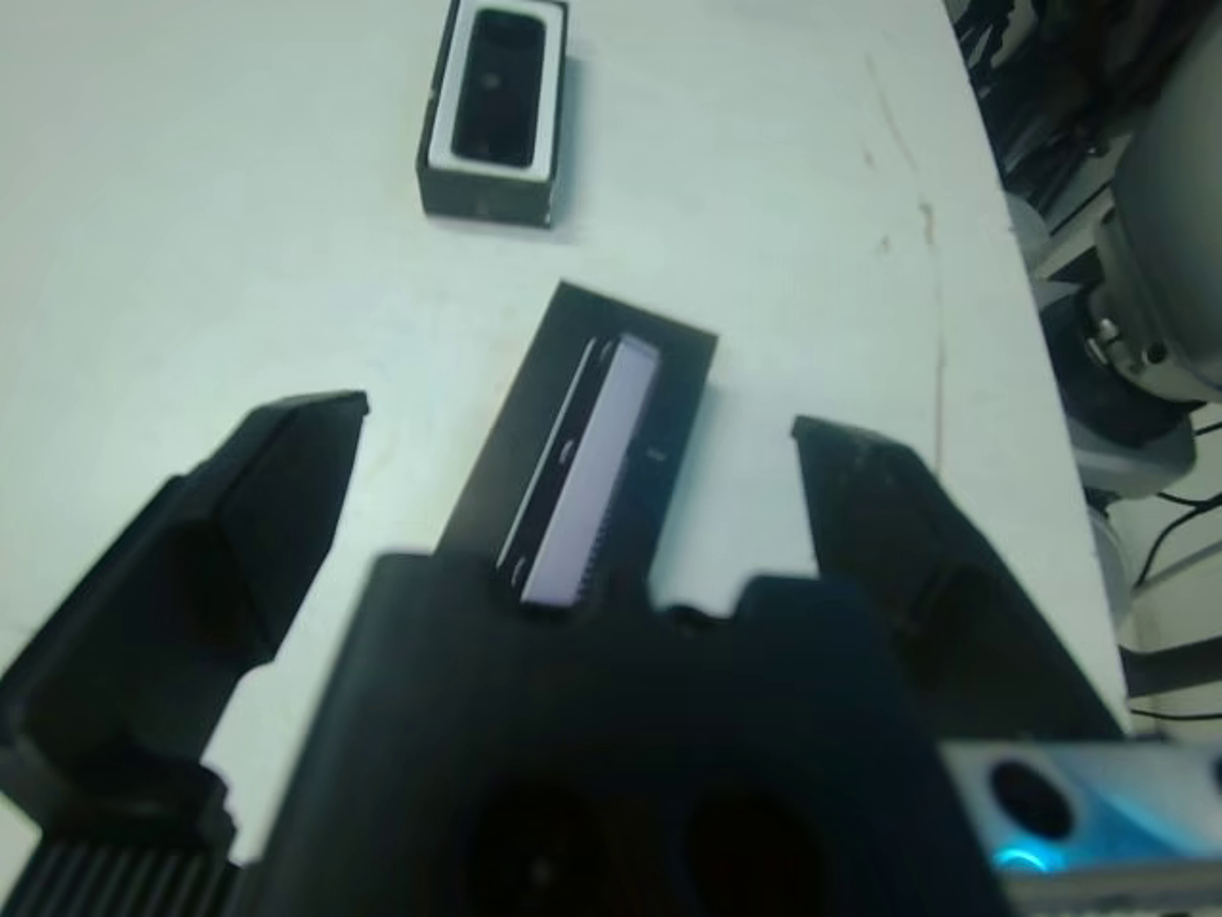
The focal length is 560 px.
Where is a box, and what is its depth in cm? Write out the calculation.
Position in the image: (489, 138)
Endpoints: (431, 101), (560, 115)
Size in pixels = sqrt((560 - 431)^2 + (115 - 101)^2) = 130 px
Real size ≈ 5.1 cm
Distance from the camera = focal length * real size / size in pixels = 560 * 5.1 / 130 = 22.0 cm
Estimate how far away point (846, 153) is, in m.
0.25
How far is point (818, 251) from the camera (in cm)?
22.9
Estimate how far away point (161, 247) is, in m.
0.21
